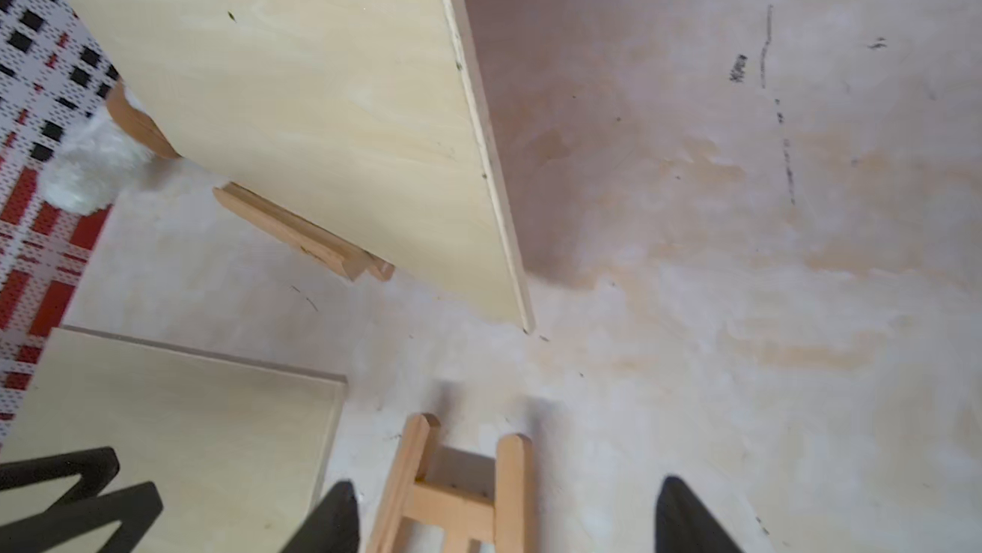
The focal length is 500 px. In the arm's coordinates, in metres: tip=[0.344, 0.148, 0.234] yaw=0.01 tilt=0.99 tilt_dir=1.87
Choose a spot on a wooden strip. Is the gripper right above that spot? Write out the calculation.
Wooden strip: at (439, 506)
Going straight down, the gripper lands at: (661, 510)
Gap right in the picture ≈ -0.124 m
Gap up in the picture ≈ 0.001 m
Picture right, in the arm's axes = (cos(yaw), sin(yaw)) = (cos(0.01), sin(0.01)) = (1.000, 0.010)
Picture up, in the arm's axes = (-sin(yaw), cos(yaw)) = (-0.010, 1.000)
Move = gap right · picture right + gap up · picture up = -0.124 · (1.000, 0.010) + 0.001 · (-0.010, 1.000) = (-0.124, 0.000) m
Goal = tip + move = (0.344, 0.148) + (-0.124, 0.000) = (0.220, 0.148) m
Length of the move = √((-0.124)² + 0.000²) = 0.124 m
Lined up (within 0.02 m)? 0.124 ≥ 0.02, so no
